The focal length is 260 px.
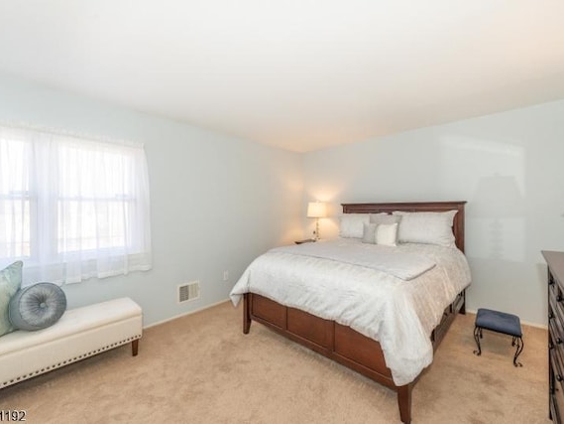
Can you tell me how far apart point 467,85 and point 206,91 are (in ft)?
7.55

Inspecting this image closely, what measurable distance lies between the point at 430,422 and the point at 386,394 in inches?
11.6

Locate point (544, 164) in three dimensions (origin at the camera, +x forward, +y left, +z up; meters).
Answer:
(2.58, -2.72, 0.49)

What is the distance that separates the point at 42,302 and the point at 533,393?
3525 mm

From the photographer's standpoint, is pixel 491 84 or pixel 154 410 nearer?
pixel 154 410

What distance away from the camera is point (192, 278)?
3.33 metres

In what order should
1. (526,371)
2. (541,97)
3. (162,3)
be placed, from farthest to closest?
(541,97), (526,371), (162,3)

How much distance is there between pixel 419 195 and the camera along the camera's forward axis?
343 centimetres

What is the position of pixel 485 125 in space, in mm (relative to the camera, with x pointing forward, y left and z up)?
(2918, -2355, 998)

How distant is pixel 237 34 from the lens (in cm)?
161

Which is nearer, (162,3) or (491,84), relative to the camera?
(162,3)

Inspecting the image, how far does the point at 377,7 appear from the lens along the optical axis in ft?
4.47

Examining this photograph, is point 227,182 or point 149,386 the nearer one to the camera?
point 149,386

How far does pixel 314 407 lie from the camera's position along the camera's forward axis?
1669 millimetres

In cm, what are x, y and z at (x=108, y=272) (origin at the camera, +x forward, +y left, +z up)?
(265, 172, -60)

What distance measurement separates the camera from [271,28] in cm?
155

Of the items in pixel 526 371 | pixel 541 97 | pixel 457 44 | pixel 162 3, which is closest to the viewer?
pixel 162 3

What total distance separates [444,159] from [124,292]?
403 cm

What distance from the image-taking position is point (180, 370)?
6.85 feet

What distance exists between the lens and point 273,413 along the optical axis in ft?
5.36

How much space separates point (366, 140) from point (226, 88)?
2.43 metres

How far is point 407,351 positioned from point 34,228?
3.01 m

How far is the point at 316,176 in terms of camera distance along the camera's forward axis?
4.66 m
